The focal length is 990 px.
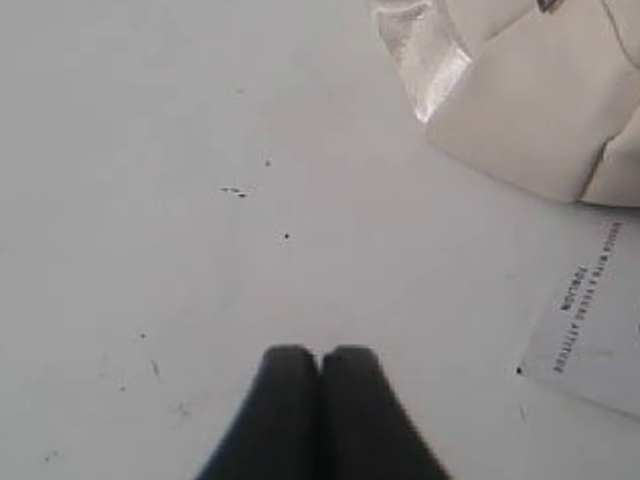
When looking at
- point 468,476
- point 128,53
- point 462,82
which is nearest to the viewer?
point 468,476

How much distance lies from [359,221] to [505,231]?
0.147 feet

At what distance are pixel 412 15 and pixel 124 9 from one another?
0.140 meters

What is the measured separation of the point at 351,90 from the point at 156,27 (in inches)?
3.62

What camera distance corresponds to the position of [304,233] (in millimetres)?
311

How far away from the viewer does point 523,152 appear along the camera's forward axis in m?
0.294

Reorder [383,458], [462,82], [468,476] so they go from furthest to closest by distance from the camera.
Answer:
[462,82], [468,476], [383,458]

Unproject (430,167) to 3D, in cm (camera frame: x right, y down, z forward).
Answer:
(3.6, -2.4, 32.6)

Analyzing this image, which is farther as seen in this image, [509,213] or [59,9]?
[59,9]

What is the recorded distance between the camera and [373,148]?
0.335 m

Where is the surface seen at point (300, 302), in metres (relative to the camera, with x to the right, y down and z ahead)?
(-0.006, 0.018, 0.292)

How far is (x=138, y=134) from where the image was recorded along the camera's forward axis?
0.352 m

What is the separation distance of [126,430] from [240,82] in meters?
0.148

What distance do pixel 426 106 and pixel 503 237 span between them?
0.053 m

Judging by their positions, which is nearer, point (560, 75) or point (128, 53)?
point (560, 75)

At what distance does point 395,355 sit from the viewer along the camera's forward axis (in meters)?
0.276

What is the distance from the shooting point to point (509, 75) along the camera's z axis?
0.934 ft

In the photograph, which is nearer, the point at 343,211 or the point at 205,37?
the point at 343,211

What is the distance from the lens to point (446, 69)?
0.310 metres

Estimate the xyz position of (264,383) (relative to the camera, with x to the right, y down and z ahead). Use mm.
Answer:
(-6, 15, 106)

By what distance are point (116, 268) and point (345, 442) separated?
0.739ft

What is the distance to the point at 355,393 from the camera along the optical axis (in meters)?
0.104

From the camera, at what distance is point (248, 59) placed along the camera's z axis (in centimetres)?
37.5
